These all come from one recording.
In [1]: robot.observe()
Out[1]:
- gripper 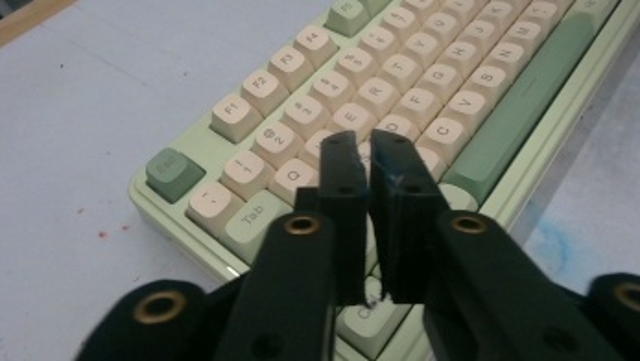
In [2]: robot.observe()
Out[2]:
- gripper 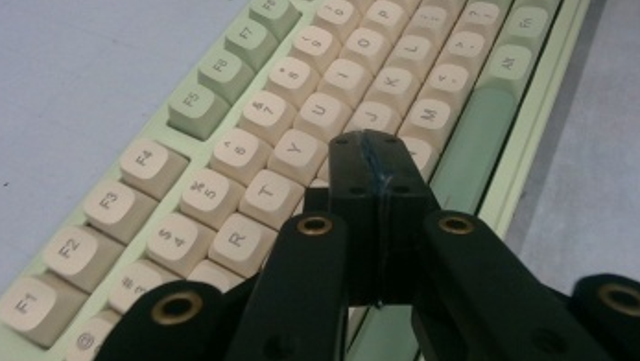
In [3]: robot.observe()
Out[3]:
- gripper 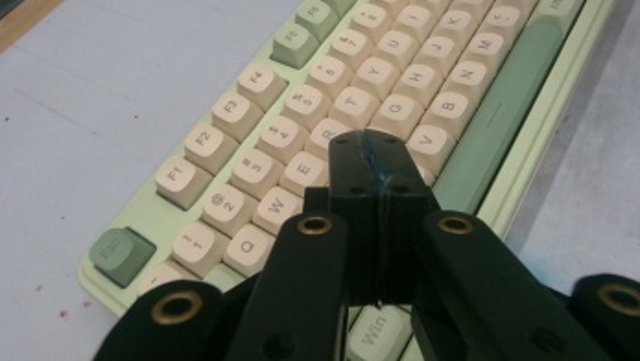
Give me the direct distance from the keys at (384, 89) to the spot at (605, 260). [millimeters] About 111mm.
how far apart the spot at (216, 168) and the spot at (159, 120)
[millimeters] About 95mm.
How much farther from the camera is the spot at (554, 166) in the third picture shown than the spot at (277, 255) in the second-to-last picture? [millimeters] 102mm.
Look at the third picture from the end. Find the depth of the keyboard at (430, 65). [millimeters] About 194mm.
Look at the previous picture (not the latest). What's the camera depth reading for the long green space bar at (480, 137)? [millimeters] About 139mm.
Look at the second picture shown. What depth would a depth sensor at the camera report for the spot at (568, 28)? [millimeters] About 165mm.
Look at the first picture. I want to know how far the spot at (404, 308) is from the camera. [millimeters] About 131mm.
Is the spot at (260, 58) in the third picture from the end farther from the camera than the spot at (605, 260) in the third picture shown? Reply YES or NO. YES.
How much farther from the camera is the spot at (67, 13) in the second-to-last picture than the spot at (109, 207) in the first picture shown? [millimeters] 53mm.
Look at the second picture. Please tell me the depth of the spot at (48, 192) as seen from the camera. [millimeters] About 197mm.
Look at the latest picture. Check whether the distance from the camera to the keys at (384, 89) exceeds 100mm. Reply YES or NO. YES.
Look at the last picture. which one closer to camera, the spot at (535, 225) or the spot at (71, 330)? The spot at (535, 225).
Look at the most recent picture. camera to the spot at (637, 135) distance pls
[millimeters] About 165mm.
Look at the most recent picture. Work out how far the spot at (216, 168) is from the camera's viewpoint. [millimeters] About 175mm.
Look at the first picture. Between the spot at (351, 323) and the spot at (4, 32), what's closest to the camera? The spot at (351, 323).
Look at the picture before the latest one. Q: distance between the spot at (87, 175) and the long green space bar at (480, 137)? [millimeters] About 179mm.
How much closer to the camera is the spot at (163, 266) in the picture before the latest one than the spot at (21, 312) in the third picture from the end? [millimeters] 56mm.
